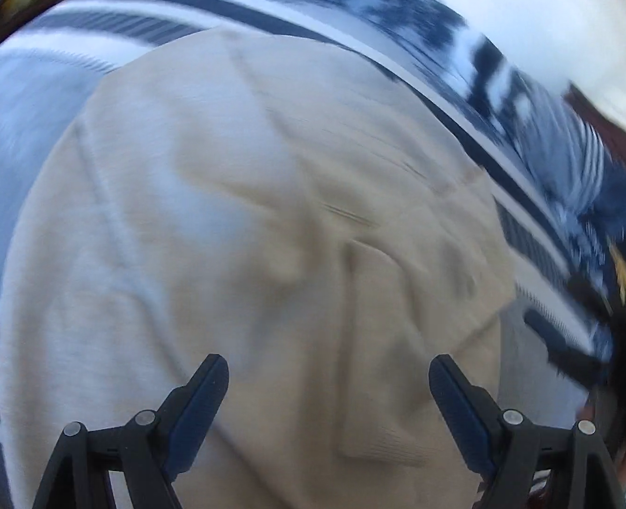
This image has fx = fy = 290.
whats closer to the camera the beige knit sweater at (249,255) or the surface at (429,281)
Out of the beige knit sweater at (249,255) and the surface at (429,281), closest to the camera is the beige knit sweater at (249,255).

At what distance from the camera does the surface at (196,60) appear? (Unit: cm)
Measured from the camera, the surface at (196,60) is 24.2 centimetres away.

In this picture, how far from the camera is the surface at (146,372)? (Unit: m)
The depth of the surface at (146,372) is 0.126 metres.

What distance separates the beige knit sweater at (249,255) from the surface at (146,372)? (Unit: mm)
A straight line from the beige knit sweater at (249,255) to the surface at (146,372) would be 95 millimetres long.

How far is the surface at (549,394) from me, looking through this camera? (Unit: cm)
The camera is separated from the surface at (549,394) by 29.3 centimetres.

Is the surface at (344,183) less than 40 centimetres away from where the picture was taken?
Yes

